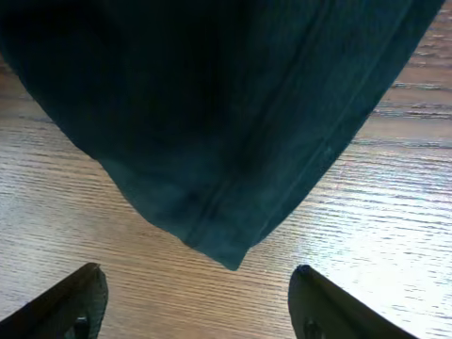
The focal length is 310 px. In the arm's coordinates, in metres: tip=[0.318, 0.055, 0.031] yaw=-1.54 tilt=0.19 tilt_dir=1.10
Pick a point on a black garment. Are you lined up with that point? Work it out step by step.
Black garment: at (215, 94)
Where the gripper would land: (211, 223)
Error right in the picture ≈ 0.001 m
Error up in the picture ≈ 0.053 m
Picture right, in the arm's axes = (cos(yaw), sin(yaw)) = (cos(-1.54), sin(-1.54)) = (0.031, -1.000)
Picture up, in the arm's axes = (-sin(yaw), cos(yaw)) = (1.000, 0.031)
Move = error right * picture right + error up * picture up = 0.001 * (0.031, -1.000) + 0.053 * (1.000, 0.031) = (0.053, 0.001) m
Target = tip + move = (0.318, 0.055) + (0.053, 0.001) = (0.371, 0.056) m
Length of the move = sqrt(0.053^2 + 0.001^2) = 0.053 m
Lined up (within 0.02 m)? 0.053 >= 0.02, so no
